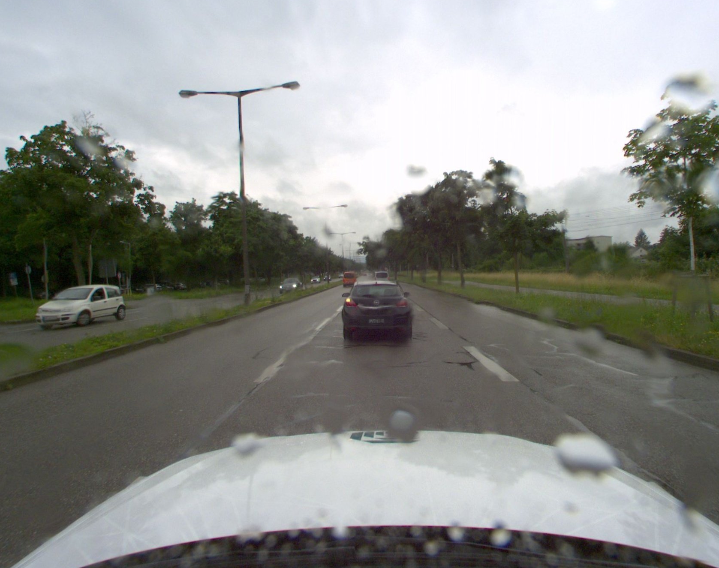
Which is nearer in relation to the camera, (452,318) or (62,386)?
(62,386)

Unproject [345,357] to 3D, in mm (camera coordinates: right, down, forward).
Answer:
(-272, 1555, 8967)

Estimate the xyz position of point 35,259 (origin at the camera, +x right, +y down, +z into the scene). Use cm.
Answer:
(-3506, -271, 4683)

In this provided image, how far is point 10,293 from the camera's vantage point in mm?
51696

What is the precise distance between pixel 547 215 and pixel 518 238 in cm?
187

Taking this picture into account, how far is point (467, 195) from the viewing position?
32442 mm

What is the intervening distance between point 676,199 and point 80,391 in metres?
11.7

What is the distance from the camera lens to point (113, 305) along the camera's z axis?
18188mm

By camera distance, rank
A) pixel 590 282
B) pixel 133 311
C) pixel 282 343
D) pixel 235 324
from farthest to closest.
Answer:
pixel 590 282
pixel 133 311
pixel 235 324
pixel 282 343

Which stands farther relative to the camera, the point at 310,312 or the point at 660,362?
the point at 310,312

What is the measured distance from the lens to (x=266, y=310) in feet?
63.9

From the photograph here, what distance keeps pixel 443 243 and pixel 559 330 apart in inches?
1384

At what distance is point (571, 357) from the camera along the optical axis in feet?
24.3

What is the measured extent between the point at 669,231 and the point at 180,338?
107 feet

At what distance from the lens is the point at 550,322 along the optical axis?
501 inches

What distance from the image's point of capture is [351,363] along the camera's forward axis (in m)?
8.94

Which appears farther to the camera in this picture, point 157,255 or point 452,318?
point 157,255

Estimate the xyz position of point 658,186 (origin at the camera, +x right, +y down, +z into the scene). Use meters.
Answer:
(6.44, -2.06, 8.61)

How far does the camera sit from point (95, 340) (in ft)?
30.0

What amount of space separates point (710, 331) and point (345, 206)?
1876 inches

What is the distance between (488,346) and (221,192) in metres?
61.2

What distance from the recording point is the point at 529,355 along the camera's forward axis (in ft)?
25.9

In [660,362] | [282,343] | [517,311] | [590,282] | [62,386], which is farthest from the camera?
[590,282]
